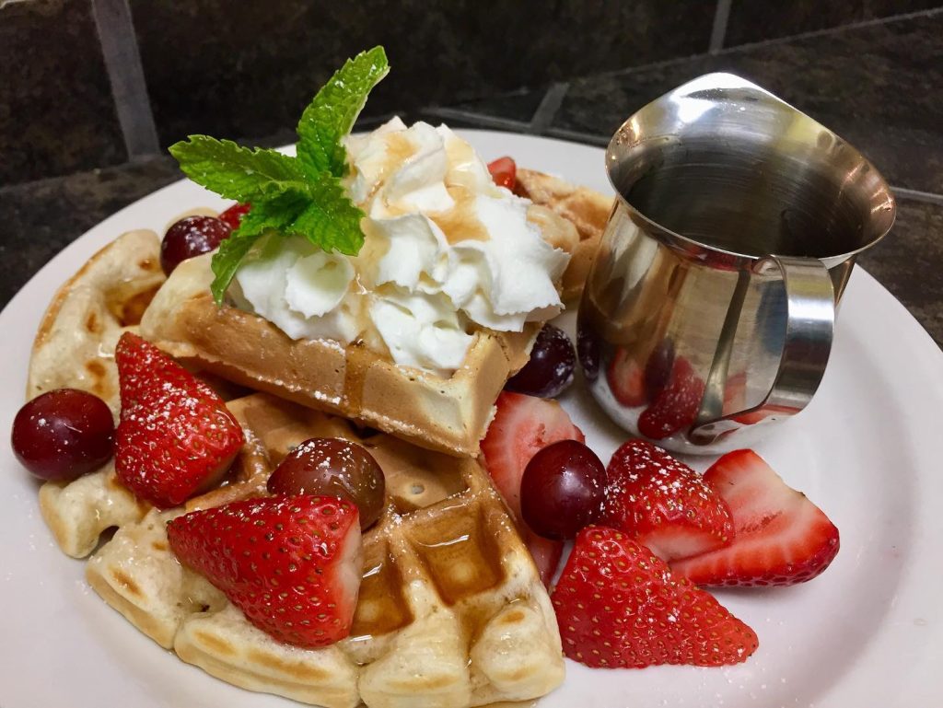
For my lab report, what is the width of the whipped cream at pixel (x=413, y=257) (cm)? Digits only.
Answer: 6.8
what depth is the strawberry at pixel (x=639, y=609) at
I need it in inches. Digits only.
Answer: 10.2
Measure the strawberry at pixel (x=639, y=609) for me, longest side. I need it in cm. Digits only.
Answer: 4.1
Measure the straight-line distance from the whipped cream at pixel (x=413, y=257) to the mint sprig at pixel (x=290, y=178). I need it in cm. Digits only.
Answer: 3.3
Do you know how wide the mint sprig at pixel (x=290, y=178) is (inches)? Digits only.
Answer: 1.7
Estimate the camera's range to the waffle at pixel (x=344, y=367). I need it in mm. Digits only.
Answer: 284
